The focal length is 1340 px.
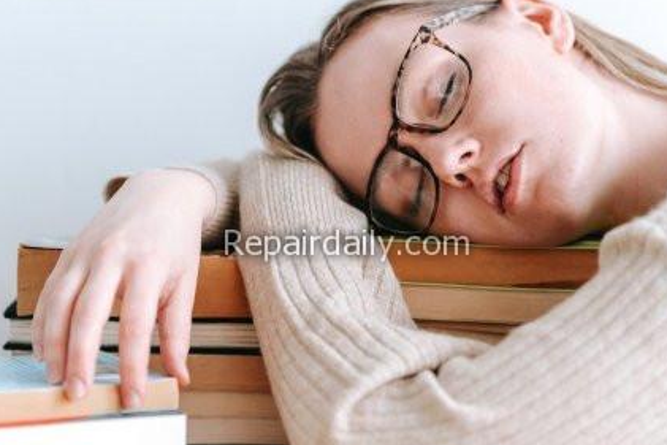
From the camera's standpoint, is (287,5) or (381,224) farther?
(287,5)

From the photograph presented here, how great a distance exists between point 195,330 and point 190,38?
0.66m

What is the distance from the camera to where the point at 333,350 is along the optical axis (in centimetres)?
106

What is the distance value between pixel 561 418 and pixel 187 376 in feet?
1.03

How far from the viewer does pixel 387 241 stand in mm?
1230

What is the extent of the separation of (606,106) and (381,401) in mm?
515

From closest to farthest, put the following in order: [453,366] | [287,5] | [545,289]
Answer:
[453,366] → [545,289] → [287,5]

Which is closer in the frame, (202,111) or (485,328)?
(485,328)

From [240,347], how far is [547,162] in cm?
36

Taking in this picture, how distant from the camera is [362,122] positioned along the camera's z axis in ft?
4.50

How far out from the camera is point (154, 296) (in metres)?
1.08

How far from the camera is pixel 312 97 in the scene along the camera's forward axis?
147 cm

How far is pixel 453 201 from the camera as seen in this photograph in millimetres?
1350

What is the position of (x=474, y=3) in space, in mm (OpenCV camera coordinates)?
(150, -233, 1425)

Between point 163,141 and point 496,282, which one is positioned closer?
point 496,282

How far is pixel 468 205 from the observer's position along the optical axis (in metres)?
1.35

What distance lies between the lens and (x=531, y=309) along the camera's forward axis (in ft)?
3.95

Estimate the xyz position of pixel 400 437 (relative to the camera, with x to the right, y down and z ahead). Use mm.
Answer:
(49, 159, 983)

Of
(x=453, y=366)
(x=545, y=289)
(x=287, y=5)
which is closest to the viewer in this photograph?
(x=453, y=366)

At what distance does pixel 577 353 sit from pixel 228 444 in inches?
14.6

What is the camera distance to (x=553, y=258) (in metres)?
1.21

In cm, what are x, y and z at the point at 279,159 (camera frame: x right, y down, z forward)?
(-6, -7, 142)

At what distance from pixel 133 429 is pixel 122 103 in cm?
82
